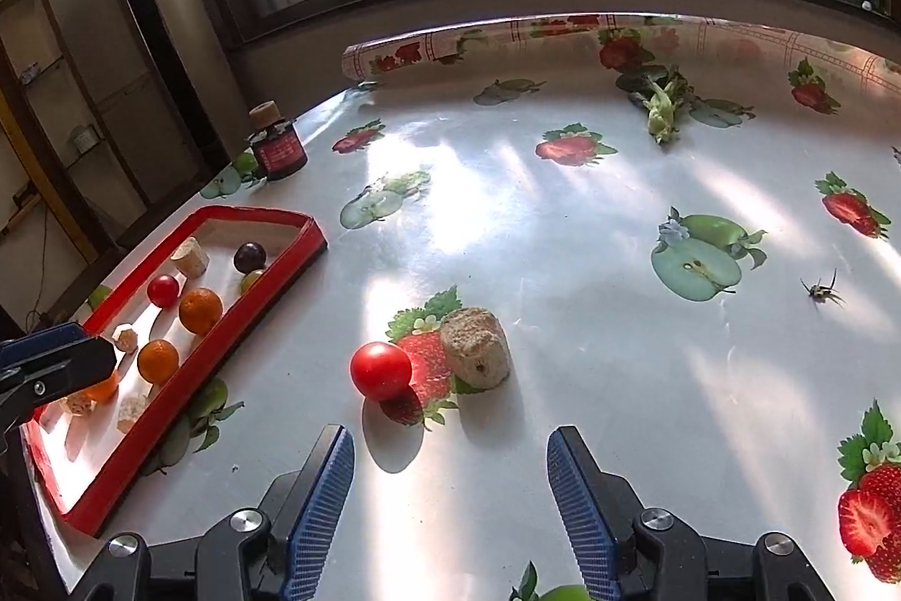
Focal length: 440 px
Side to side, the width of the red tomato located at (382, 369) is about 3.2 centimeters.
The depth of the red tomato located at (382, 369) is 22.2 centimeters.
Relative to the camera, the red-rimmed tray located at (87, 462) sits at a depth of 24.9 centimeters.
